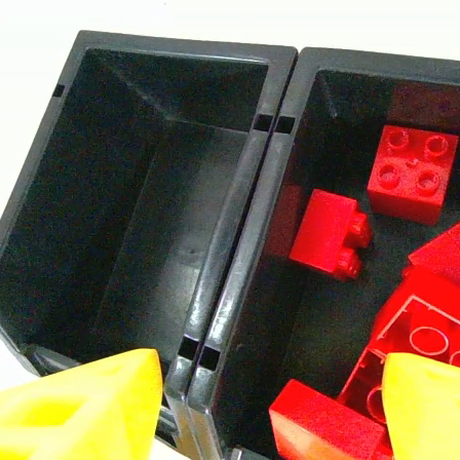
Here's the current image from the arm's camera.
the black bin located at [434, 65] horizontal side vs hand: Right
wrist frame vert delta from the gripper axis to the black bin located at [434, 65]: 0.061 metres up
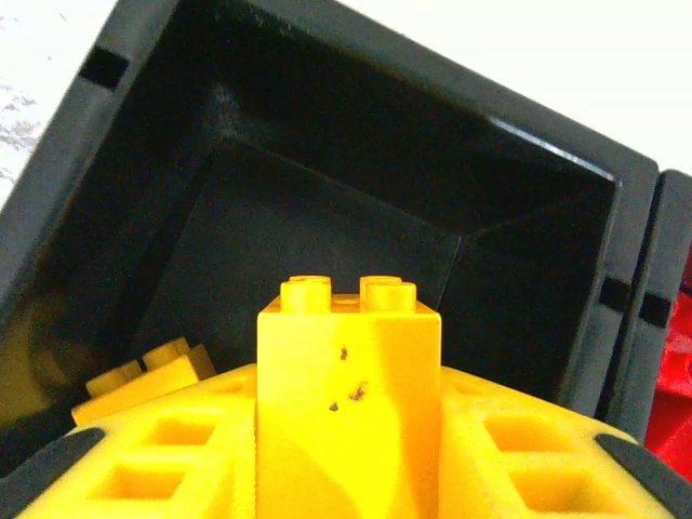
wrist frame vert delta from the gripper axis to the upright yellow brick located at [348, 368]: 0.020 metres up
